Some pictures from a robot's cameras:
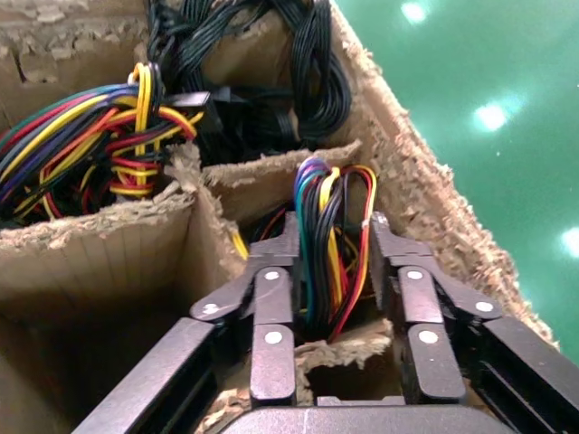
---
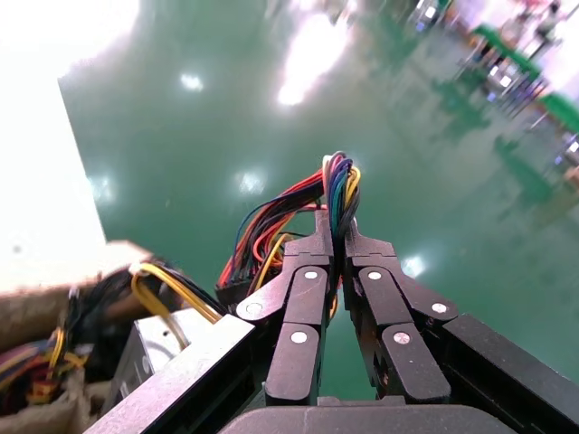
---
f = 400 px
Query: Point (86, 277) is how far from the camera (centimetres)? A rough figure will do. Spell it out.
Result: thirty-six centimetres
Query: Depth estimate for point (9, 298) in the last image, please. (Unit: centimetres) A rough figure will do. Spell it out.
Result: thirty-two centimetres
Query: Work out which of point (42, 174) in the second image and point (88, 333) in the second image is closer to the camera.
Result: point (88, 333) in the second image
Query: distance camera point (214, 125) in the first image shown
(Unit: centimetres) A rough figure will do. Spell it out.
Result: eighteen centimetres
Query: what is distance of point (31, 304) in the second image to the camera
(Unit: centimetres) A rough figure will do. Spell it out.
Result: thirty-three centimetres
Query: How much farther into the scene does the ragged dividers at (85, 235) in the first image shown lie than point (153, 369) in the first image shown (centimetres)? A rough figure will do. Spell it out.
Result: seven centimetres
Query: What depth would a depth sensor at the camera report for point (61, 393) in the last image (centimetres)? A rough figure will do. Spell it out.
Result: thirty-one centimetres
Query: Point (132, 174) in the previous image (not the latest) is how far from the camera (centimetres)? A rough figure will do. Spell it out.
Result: seventeen centimetres
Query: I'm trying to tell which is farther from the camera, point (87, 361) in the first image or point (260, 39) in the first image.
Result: point (87, 361) in the first image
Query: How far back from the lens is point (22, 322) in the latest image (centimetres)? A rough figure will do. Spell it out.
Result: thirty-three centimetres
